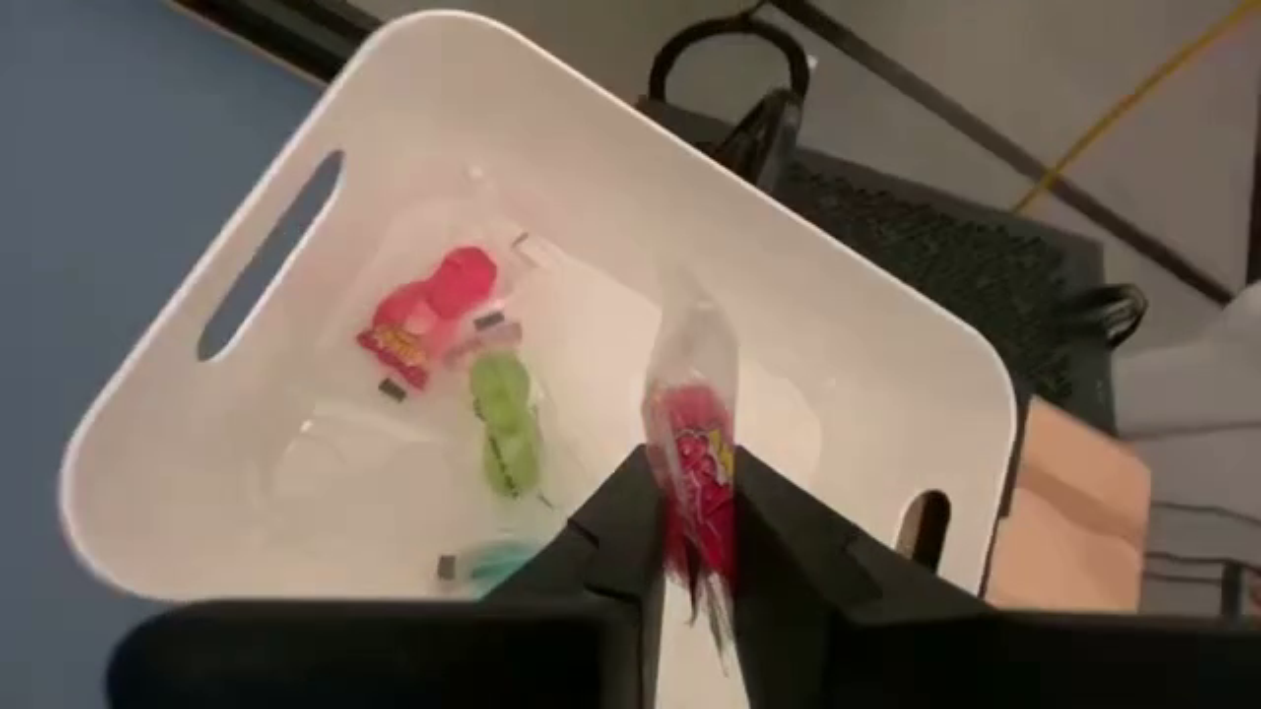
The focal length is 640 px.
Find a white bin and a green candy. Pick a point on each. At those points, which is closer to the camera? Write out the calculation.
White bin: pixel (154, 515), depth ≈ 12.8 cm
Green candy: pixel (497, 375), depth ≈ 20.7 cm
Depths: 12.8 < 20.7
Closer: white bin
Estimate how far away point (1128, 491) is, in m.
0.321
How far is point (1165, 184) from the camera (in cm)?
185.5
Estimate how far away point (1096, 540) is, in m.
0.306
